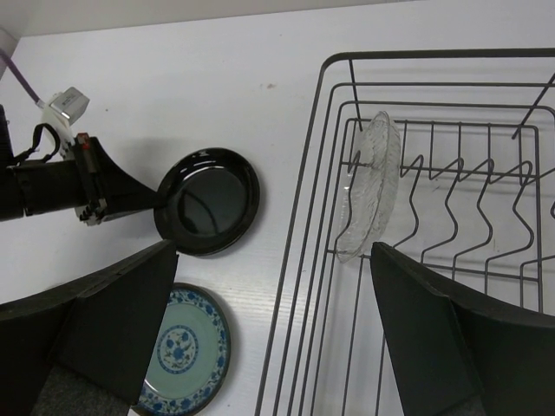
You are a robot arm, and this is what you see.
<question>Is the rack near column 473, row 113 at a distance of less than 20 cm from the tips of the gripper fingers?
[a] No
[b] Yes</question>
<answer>[a] No</answer>
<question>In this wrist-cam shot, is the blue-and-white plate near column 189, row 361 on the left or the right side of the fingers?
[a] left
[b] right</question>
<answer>[a] left</answer>
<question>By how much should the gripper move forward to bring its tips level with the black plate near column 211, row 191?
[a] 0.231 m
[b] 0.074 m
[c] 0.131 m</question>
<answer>[a] 0.231 m</answer>
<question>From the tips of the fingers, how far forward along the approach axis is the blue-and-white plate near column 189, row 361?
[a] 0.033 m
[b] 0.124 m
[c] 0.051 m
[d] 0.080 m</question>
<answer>[a] 0.033 m</answer>
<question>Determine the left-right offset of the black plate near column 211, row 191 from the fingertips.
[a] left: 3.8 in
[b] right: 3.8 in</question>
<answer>[a] left: 3.8 in</answer>
